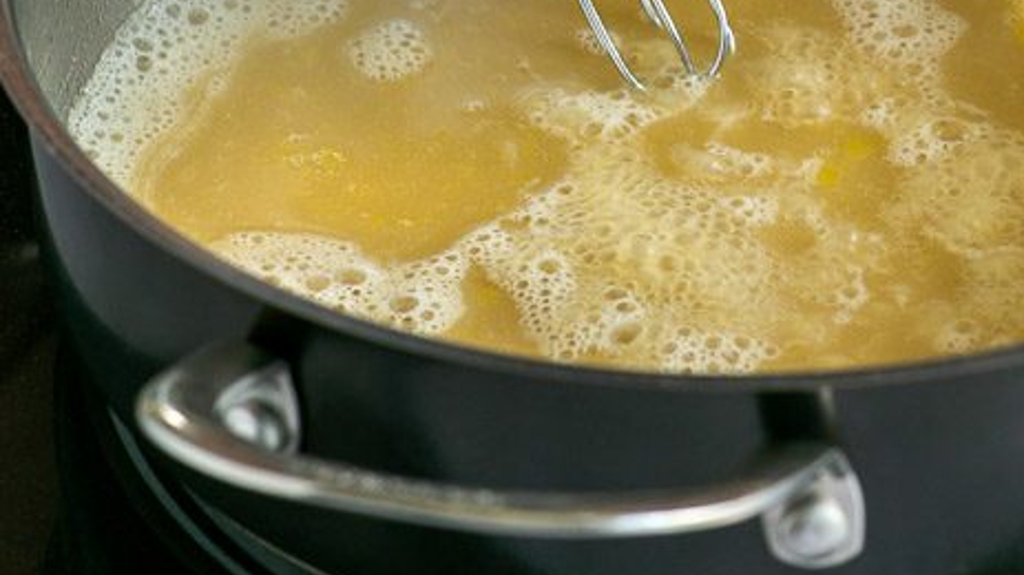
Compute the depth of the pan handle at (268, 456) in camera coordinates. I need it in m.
The depth is 0.576 meters.
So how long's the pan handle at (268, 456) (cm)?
around 10.2 centimeters
